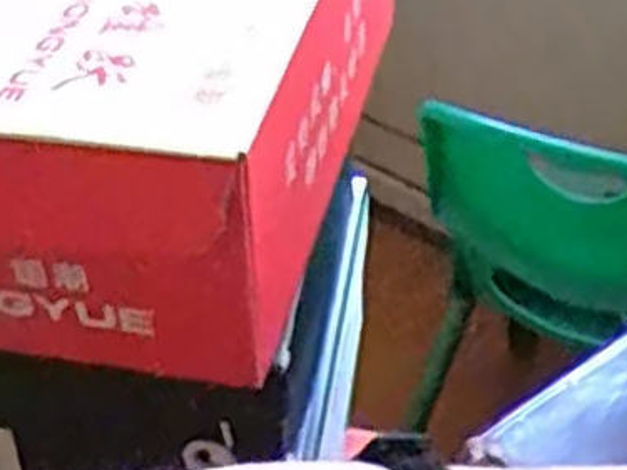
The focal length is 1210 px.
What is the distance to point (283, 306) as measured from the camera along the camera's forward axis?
517 millimetres

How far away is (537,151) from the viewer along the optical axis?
1.053m

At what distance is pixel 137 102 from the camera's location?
0.464 meters

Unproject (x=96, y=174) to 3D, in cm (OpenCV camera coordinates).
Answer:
(-8.2, -2.3, 45.1)

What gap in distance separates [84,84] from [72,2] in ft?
0.236

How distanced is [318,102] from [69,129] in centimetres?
13.8

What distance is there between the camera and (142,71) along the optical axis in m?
0.486

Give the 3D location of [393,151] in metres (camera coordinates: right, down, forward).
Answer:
(0.107, -0.114, 1.689)

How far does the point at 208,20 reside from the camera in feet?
1.646

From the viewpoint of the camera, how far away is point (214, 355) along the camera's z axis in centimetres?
49.5

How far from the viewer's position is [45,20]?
1.701 ft

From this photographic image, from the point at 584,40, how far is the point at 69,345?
3.742 ft

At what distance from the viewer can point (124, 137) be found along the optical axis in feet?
1.451

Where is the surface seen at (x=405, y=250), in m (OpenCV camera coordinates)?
(0.111, 0.019, 1.522)

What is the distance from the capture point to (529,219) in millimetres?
1118

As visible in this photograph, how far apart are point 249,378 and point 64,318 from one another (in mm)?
83

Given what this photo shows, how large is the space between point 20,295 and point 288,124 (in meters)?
0.132

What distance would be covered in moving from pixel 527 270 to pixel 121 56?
737mm
